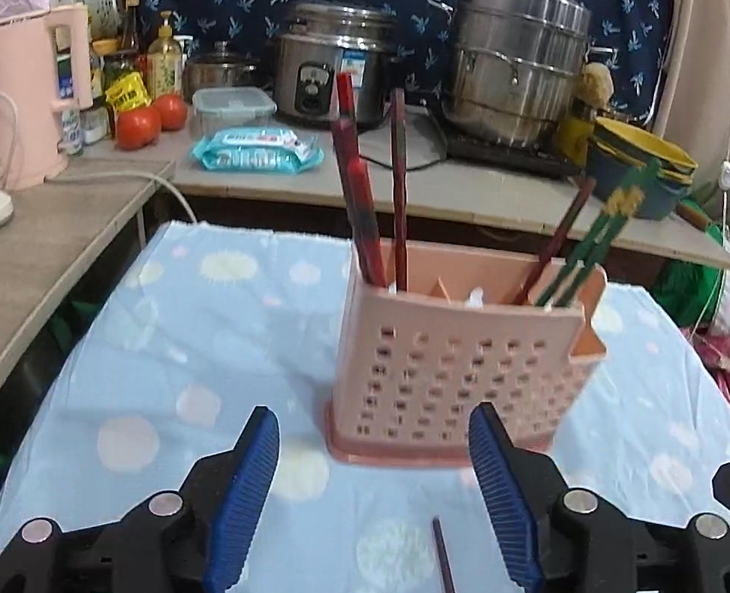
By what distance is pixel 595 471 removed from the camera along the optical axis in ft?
1.068

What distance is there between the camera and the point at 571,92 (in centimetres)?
78.1

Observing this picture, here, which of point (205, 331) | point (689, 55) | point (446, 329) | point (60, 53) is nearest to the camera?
point (446, 329)

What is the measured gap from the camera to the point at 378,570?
0.251 meters

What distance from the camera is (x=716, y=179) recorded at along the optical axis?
1061 millimetres

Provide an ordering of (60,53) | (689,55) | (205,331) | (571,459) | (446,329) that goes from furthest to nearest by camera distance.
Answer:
(689,55), (60,53), (205,331), (571,459), (446,329)

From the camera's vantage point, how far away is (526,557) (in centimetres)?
6.7

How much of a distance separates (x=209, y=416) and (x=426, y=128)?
0.871 metres

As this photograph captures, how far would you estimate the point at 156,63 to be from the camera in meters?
0.855

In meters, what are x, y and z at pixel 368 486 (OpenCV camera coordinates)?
(0.002, 0.131, 0.300)

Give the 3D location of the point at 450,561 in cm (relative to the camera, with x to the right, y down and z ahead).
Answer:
(5.4, 17.1, 25.9)

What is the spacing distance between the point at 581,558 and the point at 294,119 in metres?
0.921

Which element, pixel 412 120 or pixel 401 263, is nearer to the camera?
pixel 401 263

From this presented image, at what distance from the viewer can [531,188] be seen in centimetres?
79.4

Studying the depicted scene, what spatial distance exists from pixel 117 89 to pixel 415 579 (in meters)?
0.985

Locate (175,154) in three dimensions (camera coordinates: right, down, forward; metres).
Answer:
(-0.319, -0.238, 0.704)

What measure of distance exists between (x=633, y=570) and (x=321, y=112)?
898 mm

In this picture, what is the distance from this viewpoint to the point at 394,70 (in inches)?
43.37

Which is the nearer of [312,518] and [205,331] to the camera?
[312,518]

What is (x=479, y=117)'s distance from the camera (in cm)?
81.4

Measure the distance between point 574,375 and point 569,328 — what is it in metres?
0.053

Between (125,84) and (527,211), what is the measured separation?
82.7cm

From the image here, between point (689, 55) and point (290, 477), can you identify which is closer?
point (290, 477)
